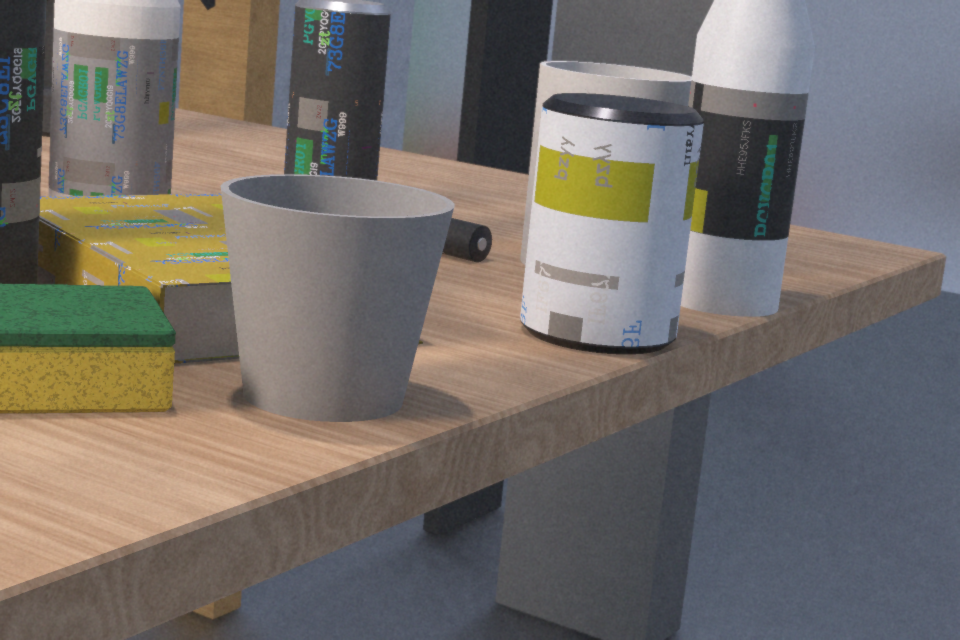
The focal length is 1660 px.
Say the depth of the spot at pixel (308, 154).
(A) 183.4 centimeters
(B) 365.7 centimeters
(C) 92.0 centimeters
(C)
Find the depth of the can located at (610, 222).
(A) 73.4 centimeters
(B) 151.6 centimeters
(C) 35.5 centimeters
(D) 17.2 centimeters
(A)
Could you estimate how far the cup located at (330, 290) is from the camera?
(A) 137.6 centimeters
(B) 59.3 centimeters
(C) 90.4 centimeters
(B)
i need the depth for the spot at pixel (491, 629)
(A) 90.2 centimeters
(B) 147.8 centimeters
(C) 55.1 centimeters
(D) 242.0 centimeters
(D)
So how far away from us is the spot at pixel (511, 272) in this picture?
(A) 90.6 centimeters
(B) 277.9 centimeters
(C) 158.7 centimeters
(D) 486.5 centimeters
(A)
